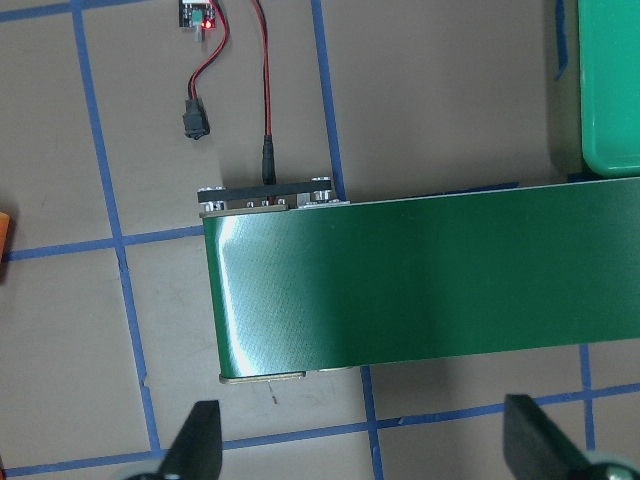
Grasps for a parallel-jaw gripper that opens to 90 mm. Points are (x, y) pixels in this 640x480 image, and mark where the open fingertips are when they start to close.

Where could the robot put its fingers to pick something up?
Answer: [[175, 121], [216, 115]]

